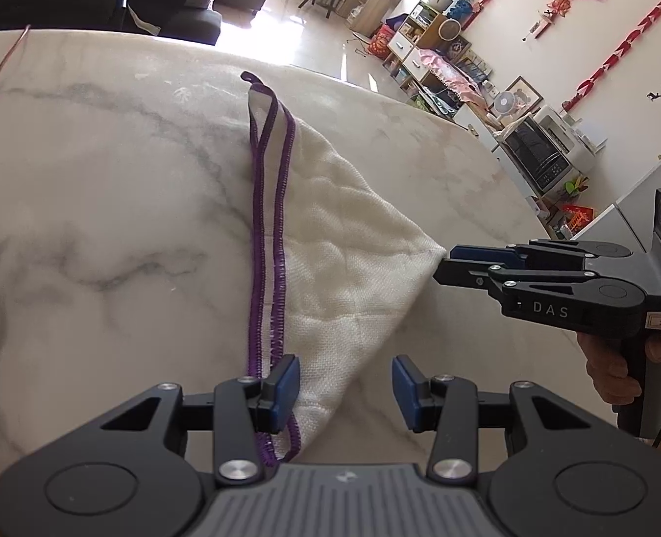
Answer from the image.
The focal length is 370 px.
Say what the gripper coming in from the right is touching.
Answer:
It is touching a corner of the white cloth with purple edging.
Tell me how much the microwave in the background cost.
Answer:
I can't tell what the microwave cost from this photo.
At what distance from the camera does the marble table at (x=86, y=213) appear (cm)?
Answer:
16.6 cm
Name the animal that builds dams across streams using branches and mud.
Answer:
the beaver
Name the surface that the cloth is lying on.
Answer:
a marble-patterned table
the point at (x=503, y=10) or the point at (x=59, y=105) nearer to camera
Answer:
the point at (x=59, y=105)
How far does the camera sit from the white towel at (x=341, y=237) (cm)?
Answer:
22.2 cm
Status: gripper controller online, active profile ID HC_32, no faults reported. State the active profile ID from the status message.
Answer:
The active profile ID is HC_32.
